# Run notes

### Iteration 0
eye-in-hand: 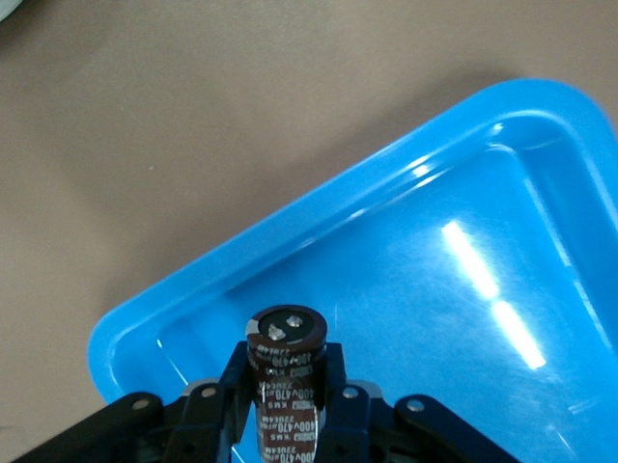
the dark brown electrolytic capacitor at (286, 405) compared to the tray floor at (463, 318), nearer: the dark brown electrolytic capacitor
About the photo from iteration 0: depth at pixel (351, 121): 0.178 meters
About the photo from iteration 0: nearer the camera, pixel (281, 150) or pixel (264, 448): pixel (264, 448)

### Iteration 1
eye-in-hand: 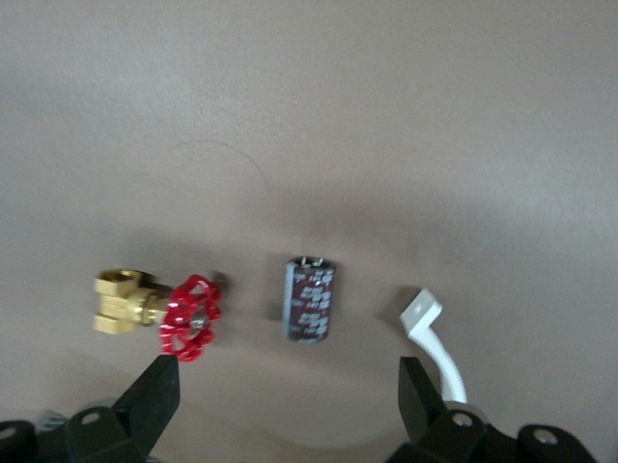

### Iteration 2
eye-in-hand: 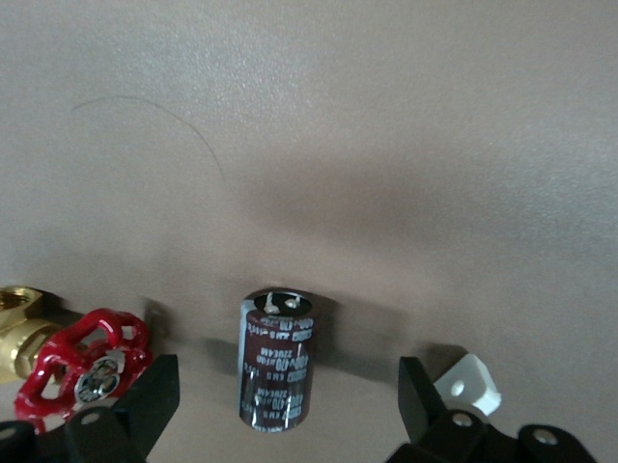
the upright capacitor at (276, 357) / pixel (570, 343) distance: 0.115 meters

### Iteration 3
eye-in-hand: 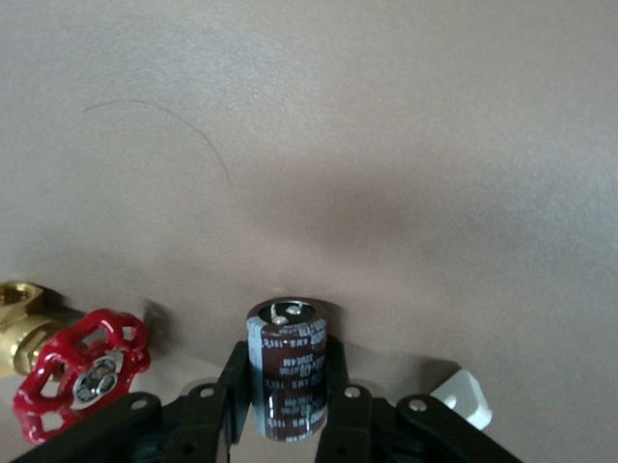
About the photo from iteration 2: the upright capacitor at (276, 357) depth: 0.129 meters

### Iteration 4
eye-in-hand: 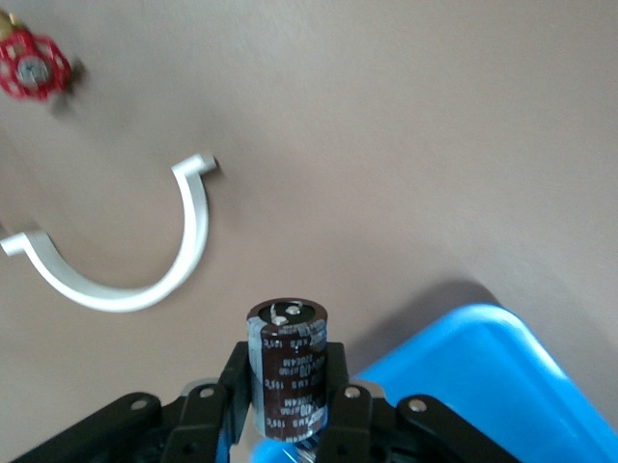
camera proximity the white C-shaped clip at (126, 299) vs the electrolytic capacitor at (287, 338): the electrolytic capacitor
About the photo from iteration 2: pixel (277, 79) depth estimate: 0.133 meters
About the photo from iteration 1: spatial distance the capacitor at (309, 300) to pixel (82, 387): 0.177 meters

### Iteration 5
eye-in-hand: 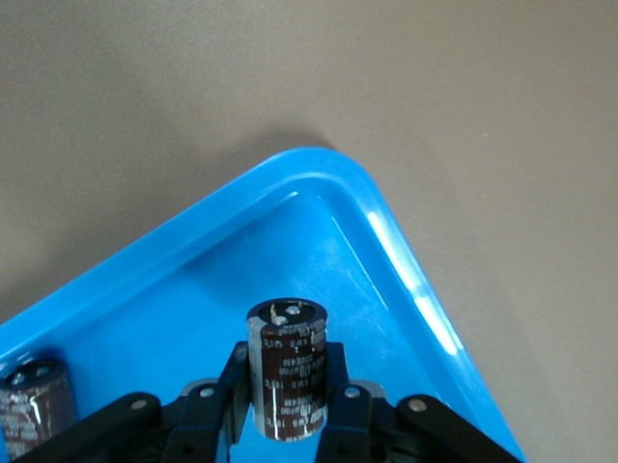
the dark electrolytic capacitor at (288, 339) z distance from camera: 0.126 meters
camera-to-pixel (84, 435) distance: 0.096 meters
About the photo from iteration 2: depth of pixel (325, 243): 0.147 meters
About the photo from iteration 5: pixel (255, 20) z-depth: 0.179 meters
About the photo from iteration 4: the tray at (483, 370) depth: 0.307 meters
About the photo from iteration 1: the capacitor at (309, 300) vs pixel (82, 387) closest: the capacitor at (309, 300)
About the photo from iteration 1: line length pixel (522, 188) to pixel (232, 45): 0.198 meters
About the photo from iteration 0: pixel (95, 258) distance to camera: 0.210 meters
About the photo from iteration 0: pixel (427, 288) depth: 0.189 meters
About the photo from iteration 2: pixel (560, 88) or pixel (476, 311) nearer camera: pixel (560, 88)
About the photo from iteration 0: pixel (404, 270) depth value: 0.188 meters
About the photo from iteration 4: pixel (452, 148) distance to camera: 0.277 meters
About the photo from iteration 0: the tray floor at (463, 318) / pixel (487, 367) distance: 0.032 meters
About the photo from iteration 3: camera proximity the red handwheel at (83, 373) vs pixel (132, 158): the red handwheel at (83, 373)
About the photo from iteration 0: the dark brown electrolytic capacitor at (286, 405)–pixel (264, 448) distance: 0.023 meters
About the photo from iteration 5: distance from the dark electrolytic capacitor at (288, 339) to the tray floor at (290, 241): 0.084 meters
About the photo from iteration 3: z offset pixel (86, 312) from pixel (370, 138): 0.031 meters
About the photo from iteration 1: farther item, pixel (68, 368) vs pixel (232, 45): pixel (68, 368)
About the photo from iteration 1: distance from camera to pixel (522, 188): 0.236 meters
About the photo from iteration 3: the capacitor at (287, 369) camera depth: 0.131 meters
